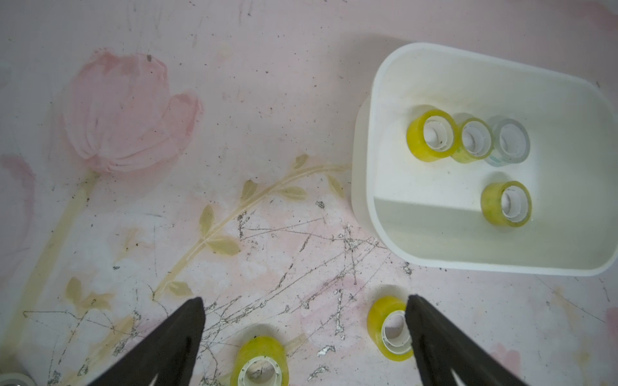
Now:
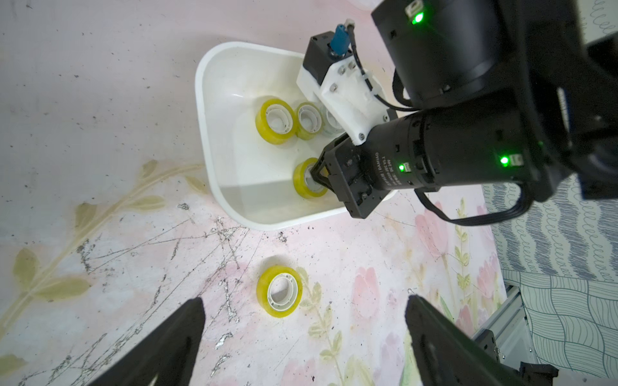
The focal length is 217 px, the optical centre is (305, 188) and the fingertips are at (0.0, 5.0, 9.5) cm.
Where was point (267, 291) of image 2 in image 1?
[382, 323]
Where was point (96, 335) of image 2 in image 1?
[234, 293]
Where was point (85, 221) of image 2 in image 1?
[248, 195]
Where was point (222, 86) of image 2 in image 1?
[385, 90]
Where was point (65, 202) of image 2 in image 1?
[238, 176]
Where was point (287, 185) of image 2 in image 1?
[427, 211]
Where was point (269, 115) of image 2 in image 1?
[426, 128]
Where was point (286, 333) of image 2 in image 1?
[388, 378]
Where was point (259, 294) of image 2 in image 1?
[372, 321]
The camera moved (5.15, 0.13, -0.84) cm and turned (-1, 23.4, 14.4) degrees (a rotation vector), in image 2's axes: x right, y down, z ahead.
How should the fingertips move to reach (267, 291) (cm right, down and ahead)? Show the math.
Match in image 1: (382, 323)
Lens distortion: small
With the camera's turn undone = (382, 323) rotated by (1, -23.4, -14.4) degrees = (318, 297)
Shift in x = 318 - 267 = 51 px
Pixels from centre = 318 - 305 = 13 px
Depth = (focal length * move right - pixels from centre * move ahead) / shift = (217 * 5.15 - 13 * (-0.84)) / 51 = (1117.55 - (-10.92)) / 51 = 1128.47 / 51 = 22.1 cm
Right of the camera: about -3.9 cm
Down from the camera: about 9.9 cm
Offset = (right, down, depth) - fingertips = (-3.9, 9.9, 22.1) - (0.0, 5.0, 9.5) = (-3.9, 4.9, 12.6) cm
Would the fingertips close on that exact spot? no
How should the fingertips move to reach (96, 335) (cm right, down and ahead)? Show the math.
Match in image 1: (234, 293)
Lens distortion: small
With the camera's turn undone = (234, 293) rotated by (1, -23.4, -14.4) degrees = (155, 342)
Shift in x = 155 - 96 = 59 px
Pixels from centre = 155 - 305 = -150 px
Depth = (focal length * move right - pixels from centre * move ahead) / shift = (217 * 5.15 - (-150) * (-0.84)) / 59 = (1117.55 - 126) / 59 = 991.55 / 59 = 16.8 cm
Right of the camera: about -16.2 cm
Down from the camera: about 10.7 cm
Offset = (right, down, depth) - fingertips = (-16.2, 10.7, 16.8) - (0.0, 5.0, 9.5) = (-16.2, 5.7, 7.3) cm
Would the fingertips close on that exact spot? no
